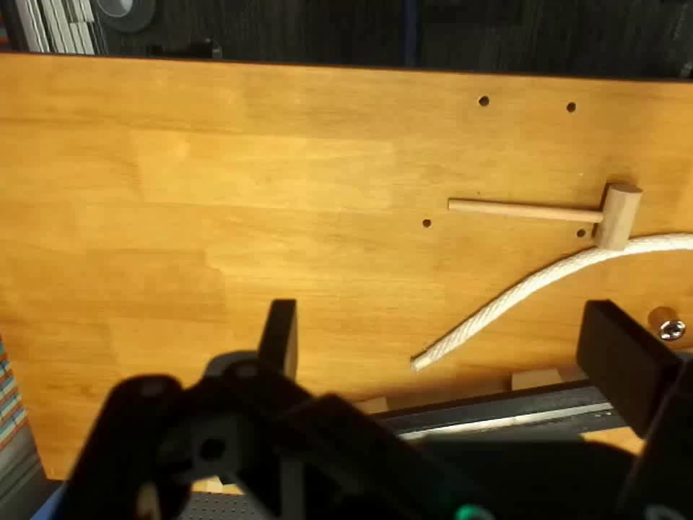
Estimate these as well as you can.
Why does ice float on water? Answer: Ice floats because it is less dense than liquid water.
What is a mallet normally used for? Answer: Hitting or tapping things
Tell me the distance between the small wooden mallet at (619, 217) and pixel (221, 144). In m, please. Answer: Around 0.401m.
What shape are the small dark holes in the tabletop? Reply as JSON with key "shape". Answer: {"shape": "round"}
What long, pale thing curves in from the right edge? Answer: A white rope
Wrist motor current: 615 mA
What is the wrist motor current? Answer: 615 mA
